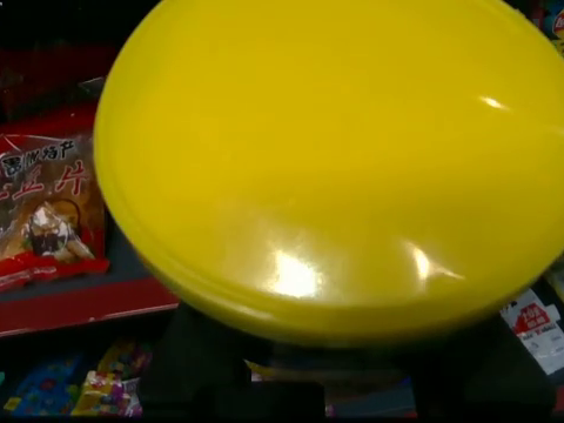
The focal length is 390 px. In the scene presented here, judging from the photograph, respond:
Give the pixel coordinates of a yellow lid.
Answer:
(347, 165)

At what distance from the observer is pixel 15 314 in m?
0.468

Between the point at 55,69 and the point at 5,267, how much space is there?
1.021 ft

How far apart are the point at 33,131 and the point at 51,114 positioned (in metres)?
0.036

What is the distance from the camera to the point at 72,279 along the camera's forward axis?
1.554 feet

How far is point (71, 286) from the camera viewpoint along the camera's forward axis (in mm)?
469

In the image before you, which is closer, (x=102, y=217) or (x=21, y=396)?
(x=102, y=217)

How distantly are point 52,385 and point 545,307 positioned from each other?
1.064m

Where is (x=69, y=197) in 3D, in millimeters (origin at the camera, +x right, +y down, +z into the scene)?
(-273, -17, 496)

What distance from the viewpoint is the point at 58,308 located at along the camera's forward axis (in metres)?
0.461

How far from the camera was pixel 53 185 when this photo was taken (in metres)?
0.504

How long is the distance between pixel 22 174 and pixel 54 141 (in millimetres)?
62

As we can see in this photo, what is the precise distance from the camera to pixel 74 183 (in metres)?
0.507

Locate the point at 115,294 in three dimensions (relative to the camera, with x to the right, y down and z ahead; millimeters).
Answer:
(-196, 99, 451)

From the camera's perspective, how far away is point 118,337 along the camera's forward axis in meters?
0.900

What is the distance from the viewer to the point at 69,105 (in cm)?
58.5

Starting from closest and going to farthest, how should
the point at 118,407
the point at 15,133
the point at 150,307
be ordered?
the point at 150,307
the point at 15,133
the point at 118,407

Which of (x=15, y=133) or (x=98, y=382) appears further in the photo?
(x=98, y=382)
